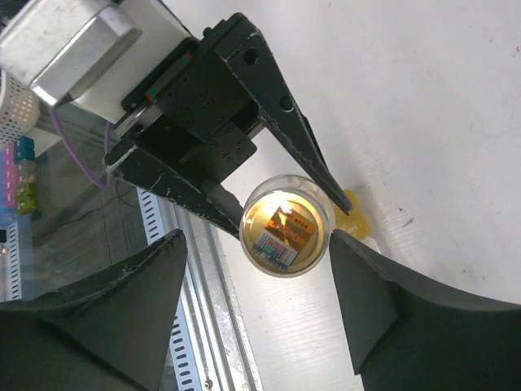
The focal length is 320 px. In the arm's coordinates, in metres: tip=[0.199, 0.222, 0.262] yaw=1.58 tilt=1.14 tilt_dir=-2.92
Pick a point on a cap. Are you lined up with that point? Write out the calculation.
Cap: at (285, 225)
Where the gripper would land, going straight down: (258, 235)
Offset right in the image: about 0.015 m
Offset up in the image: about 0.004 m
Image right, in the arm's axes = (cos(yaw), sin(yaw)) = (cos(1.58), sin(1.58)) = (-0.009, 1.000)
Image up, in the arm's axes = (-sin(yaw), cos(yaw)) = (-1.000, -0.009)
Move = offset right * image right + offset up * image up = 0.015 * (-0.009, 1.000) + 0.004 * (-1.000, -0.009) = (-0.004, 0.015) m
Goal = tip + move = (0.199, 0.222) + (-0.004, 0.015) = (0.195, 0.237) m
Distance to move = sqrt((-0.004)^2 + 0.015^2) = 0.016 m
Lined up (within 0.02 m)? 0.016 < 0.02, so yes
